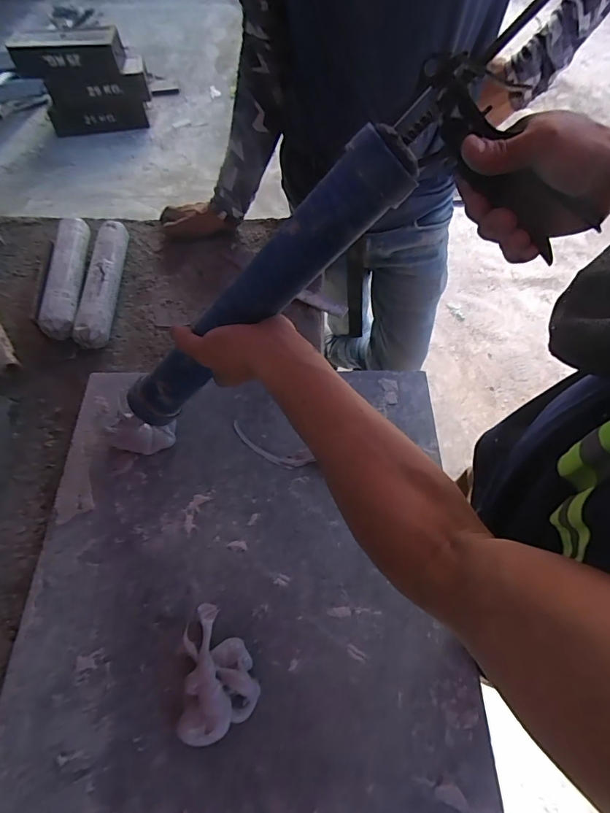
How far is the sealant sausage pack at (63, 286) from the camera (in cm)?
71.7
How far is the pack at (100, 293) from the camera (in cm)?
71.0
